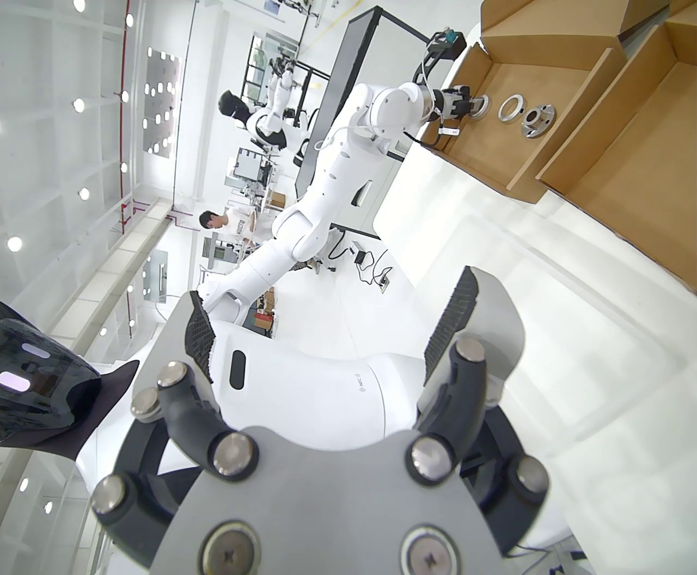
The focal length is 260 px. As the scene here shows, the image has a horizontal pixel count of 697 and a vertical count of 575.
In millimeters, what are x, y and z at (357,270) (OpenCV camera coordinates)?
(239, -94, 2694)

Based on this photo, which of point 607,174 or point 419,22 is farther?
point 419,22

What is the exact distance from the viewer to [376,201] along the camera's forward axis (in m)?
1.155

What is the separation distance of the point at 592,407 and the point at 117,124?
5.763 meters

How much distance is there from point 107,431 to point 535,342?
60.4cm

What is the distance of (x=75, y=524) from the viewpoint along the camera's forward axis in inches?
130.27

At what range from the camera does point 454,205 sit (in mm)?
563

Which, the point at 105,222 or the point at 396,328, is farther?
the point at 105,222

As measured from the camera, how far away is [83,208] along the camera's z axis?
148.83 inches

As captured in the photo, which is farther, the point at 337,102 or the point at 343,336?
the point at 343,336

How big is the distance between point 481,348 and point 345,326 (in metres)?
2.605

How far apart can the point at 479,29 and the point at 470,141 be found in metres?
0.308

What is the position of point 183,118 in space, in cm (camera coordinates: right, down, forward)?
(-242.9, -263.2, 414.0)

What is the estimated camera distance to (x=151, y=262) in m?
5.067

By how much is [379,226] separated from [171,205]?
5.260m

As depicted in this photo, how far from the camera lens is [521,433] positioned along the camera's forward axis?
1.146ft

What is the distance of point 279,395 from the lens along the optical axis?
1.316ft

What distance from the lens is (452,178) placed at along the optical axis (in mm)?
584

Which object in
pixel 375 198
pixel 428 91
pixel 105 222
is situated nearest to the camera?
pixel 428 91

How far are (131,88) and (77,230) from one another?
2.297m

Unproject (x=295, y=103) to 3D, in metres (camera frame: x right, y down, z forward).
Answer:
(-0.506, -2.380, 3.439)

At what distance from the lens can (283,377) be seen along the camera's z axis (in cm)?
42.5

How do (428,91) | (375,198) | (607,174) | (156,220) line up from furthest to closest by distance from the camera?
(156,220) → (375,198) → (428,91) → (607,174)
